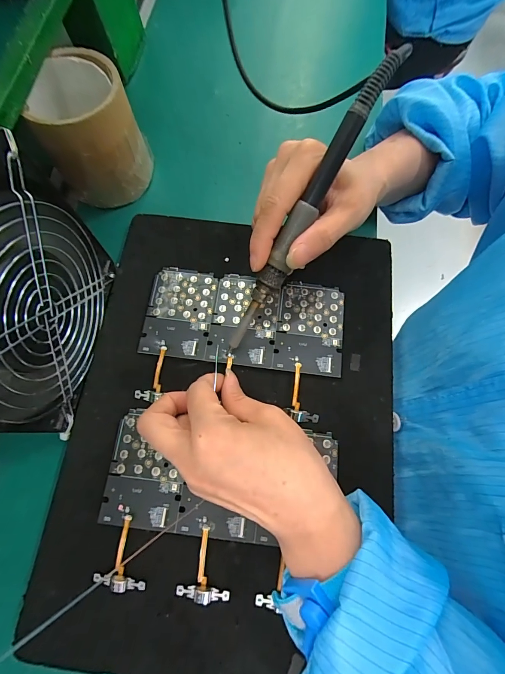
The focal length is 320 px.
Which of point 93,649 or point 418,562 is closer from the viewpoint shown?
point 418,562

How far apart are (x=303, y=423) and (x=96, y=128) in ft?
0.915

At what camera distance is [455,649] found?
6.17 inches

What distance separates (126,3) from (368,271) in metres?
0.406

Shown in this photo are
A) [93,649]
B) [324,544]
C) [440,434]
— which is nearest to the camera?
[324,544]

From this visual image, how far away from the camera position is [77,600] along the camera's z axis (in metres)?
0.210

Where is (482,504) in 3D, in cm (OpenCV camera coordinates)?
(14.2, 10.3, 19.4)

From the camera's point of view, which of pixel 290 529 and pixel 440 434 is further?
pixel 440 434

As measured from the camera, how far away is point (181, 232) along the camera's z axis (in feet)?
0.986

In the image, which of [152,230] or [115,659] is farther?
[152,230]

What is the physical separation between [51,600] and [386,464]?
252mm

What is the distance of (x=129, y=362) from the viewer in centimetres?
26.0

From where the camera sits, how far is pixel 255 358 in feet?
0.852

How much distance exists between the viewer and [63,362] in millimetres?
226

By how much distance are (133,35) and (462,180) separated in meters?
0.396

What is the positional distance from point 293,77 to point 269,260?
0.304m

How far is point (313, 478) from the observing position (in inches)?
7.02

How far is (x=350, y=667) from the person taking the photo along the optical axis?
13.6cm

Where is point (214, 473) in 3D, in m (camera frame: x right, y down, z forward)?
(-0.021, 0.074, 0.172)

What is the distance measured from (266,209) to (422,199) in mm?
183

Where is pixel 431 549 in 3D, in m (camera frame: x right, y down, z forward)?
(0.139, 0.165, 0.245)

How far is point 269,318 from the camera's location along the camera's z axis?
10.64 inches

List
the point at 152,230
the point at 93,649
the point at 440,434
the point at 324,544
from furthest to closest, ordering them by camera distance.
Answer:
the point at 152,230
the point at 440,434
the point at 93,649
the point at 324,544
